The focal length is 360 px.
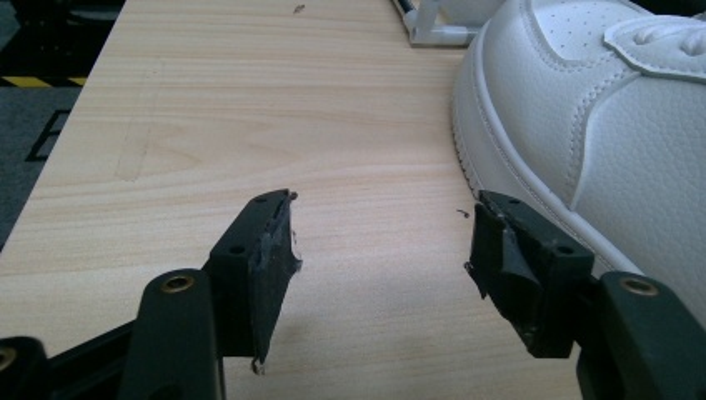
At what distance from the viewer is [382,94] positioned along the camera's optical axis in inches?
7.81

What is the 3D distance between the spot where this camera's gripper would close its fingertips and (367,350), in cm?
4.0

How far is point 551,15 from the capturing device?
0.15m

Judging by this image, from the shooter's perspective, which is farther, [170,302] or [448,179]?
[448,179]

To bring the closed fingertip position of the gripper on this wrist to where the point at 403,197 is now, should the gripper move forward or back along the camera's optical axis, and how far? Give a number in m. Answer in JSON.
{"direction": "forward", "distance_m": 0.041}

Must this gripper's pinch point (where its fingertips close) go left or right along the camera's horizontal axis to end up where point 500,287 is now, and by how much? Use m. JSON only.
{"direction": "right", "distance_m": 0.025}

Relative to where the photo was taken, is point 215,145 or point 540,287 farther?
point 215,145

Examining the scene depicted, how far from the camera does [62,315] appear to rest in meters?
0.11

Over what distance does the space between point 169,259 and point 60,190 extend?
2.19 inches

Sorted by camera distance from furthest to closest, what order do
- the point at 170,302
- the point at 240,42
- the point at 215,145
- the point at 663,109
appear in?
1. the point at 240,42
2. the point at 215,145
3. the point at 663,109
4. the point at 170,302

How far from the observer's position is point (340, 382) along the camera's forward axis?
10.7 centimetres

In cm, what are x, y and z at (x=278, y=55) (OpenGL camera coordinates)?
(-4.4, 8.5, -21.2)

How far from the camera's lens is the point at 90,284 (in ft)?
0.38

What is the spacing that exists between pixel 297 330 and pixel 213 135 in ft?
0.32

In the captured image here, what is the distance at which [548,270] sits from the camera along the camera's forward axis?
7.1 centimetres

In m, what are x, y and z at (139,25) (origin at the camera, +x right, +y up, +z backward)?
(-0.130, 0.106, -0.217)

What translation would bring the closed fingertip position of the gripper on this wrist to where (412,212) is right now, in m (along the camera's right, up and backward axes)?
(0.015, 0.002, -0.036)

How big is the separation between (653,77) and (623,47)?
0.02 m

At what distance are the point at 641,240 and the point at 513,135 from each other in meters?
0.06

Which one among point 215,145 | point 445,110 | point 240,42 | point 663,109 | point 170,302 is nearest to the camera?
point 170,302

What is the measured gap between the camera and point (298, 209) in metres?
0.14

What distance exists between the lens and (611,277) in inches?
2.59

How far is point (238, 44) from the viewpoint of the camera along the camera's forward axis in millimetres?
215

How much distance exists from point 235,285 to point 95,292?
0.08 metres

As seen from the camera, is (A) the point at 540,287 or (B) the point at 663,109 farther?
(B) the point at 663,109

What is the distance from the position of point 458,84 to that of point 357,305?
0.415 ft

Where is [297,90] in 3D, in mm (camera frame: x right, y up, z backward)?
(-30, 58, -193)
